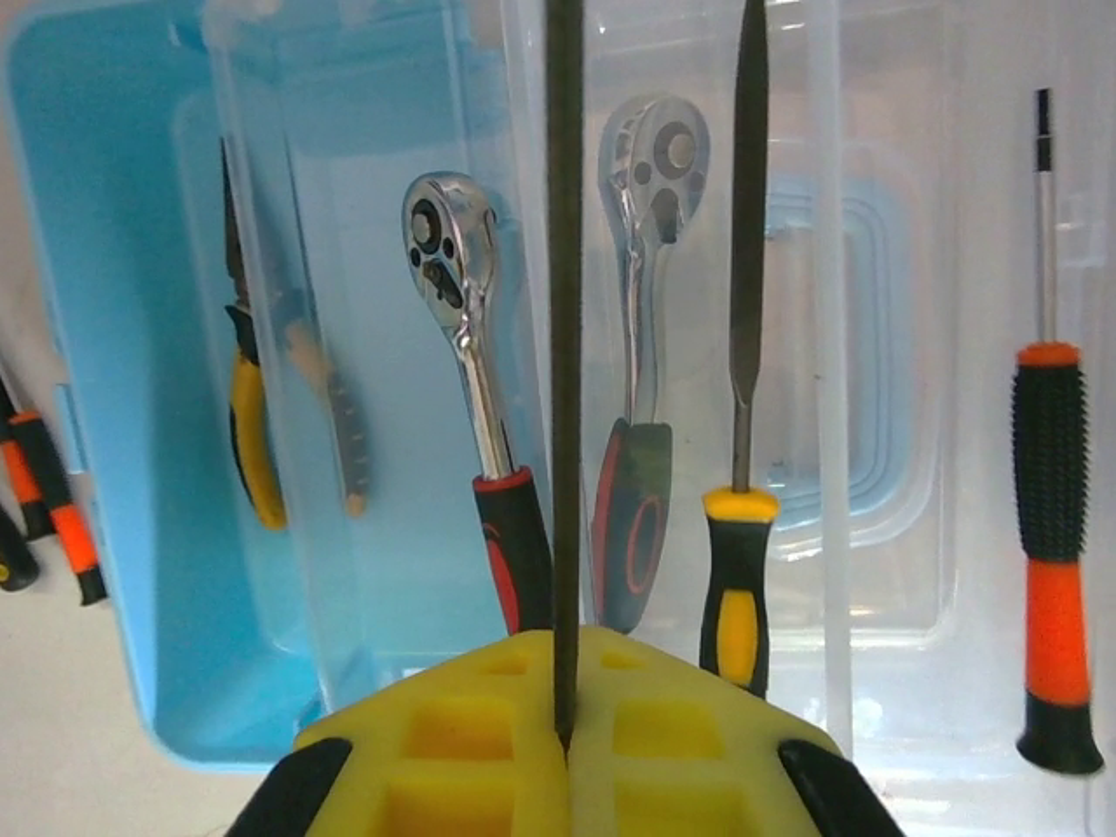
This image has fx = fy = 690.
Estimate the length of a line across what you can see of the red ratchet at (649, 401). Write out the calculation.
Actual size: about 13.7 cm
Edge pixels: (646, 606), (655, 97)
Size in the image = sqrt((655 - 646)^2 + (606 - 97)^2) = 509 px
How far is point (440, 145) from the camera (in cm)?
26.4
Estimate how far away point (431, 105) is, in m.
0.262
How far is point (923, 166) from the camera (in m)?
0.239
